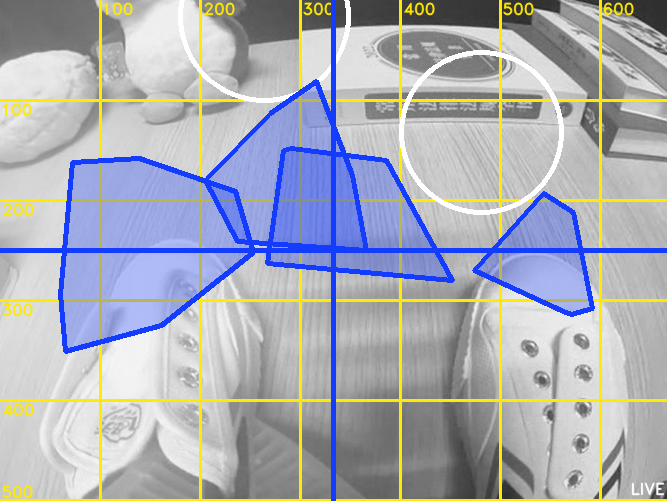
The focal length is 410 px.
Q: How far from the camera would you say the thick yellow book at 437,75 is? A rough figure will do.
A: 307mm
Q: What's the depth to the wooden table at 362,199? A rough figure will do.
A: 276mm
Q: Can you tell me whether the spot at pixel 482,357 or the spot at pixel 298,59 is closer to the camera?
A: the spot at pixel 482,357
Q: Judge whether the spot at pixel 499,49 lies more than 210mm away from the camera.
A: yes
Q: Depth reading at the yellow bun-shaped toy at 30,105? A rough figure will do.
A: 297mm
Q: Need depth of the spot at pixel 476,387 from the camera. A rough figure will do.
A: 161mm
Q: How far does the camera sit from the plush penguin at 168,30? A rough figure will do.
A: 305mm
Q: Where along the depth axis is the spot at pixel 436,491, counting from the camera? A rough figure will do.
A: 156mm
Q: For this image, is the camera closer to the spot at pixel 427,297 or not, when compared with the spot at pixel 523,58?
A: yes
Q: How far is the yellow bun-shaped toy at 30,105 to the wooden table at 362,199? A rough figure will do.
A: 331mm
